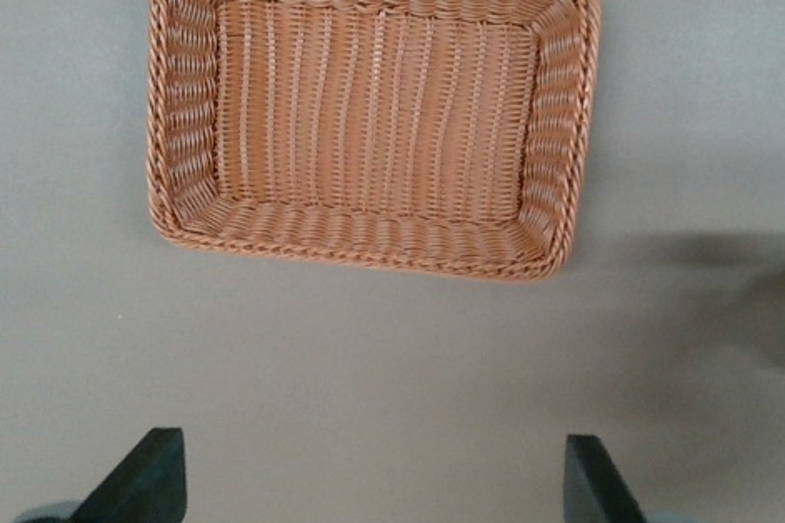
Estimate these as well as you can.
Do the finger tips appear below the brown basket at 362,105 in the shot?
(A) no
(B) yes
B

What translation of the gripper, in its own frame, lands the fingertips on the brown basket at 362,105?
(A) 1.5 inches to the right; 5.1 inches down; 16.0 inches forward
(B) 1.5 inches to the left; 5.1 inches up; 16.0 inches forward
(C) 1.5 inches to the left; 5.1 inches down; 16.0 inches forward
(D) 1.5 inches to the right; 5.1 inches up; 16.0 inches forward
B

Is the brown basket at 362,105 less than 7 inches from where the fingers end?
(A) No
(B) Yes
A

